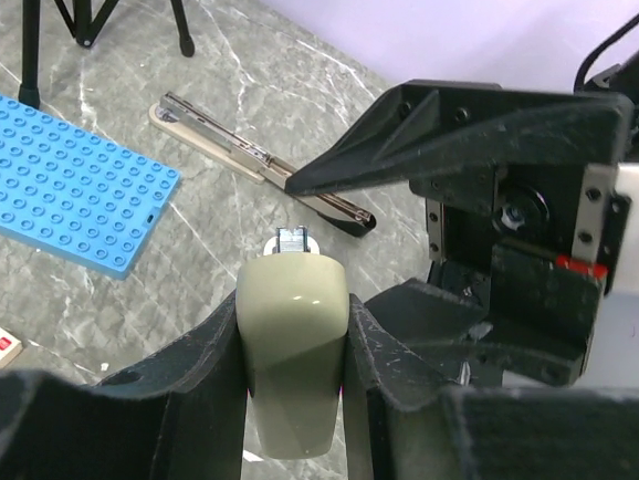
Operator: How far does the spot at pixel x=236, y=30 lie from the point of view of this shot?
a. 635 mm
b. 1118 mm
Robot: a
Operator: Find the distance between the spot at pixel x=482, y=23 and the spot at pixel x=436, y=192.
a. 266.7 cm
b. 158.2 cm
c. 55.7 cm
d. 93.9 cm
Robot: c
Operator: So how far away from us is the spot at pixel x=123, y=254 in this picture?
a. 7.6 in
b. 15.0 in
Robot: b
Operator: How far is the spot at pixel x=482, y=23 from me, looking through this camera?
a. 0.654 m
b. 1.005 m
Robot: a
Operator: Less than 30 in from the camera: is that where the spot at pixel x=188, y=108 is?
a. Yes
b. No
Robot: a
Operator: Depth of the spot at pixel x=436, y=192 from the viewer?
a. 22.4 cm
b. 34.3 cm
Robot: a
